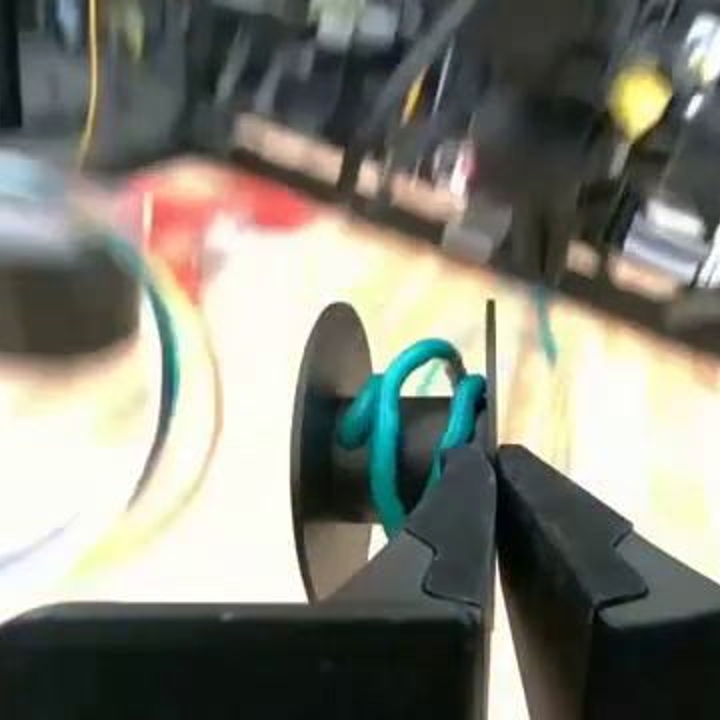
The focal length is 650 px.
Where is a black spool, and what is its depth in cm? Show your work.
Location: (41, 293)
Edge pixels: (37, 209), (37, 357)
Size in the image = 357 - 209 = 148 px
Real size ≈ 8.0 cm
Depth = focal length × real size / size in the image = 650 × 8.0 / 148 = 35.1 cm
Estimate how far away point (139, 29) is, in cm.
309.5
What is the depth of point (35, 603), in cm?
25.0
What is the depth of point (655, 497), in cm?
41.4
